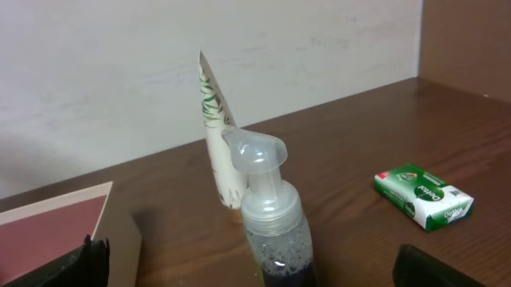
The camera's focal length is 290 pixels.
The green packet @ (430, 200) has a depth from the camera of 29.7cm.
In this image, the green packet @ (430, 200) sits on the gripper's right.
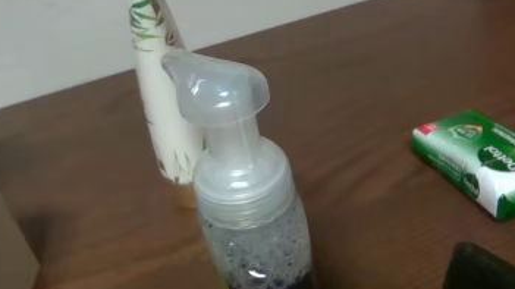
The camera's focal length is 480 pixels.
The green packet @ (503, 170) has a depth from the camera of 29.9cm.
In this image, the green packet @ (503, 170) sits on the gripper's right.
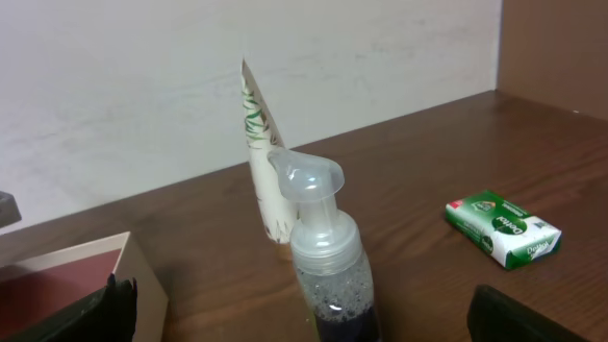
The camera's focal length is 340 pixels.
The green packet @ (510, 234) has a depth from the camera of 29.9cm.
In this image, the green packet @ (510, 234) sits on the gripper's right.
